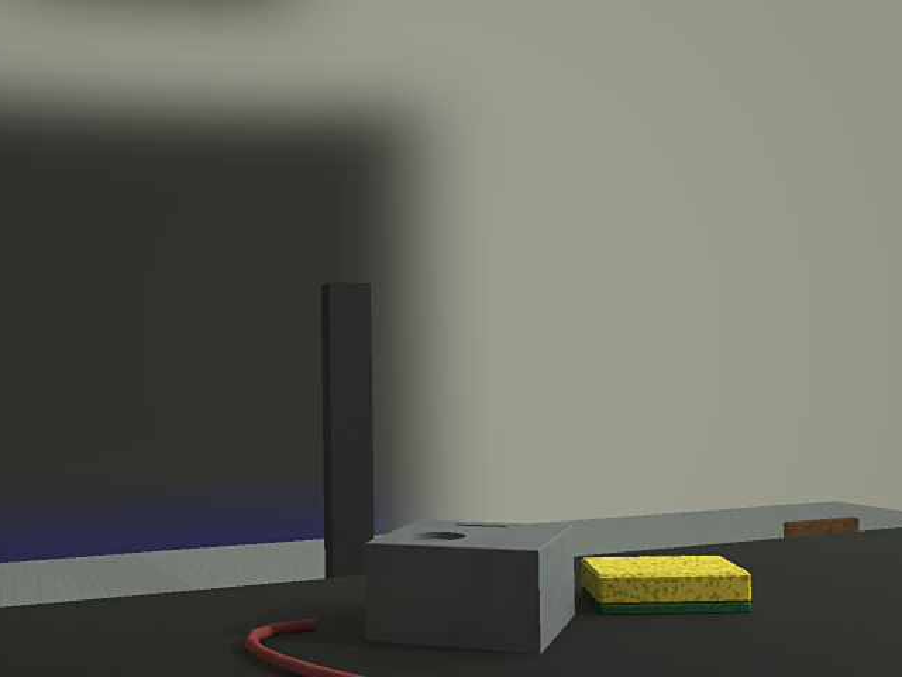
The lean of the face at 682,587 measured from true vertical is 0 degrees.
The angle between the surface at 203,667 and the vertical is 90 degrees.
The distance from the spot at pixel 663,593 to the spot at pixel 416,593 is 16.5 cm.
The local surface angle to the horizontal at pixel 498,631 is 90 degrees.
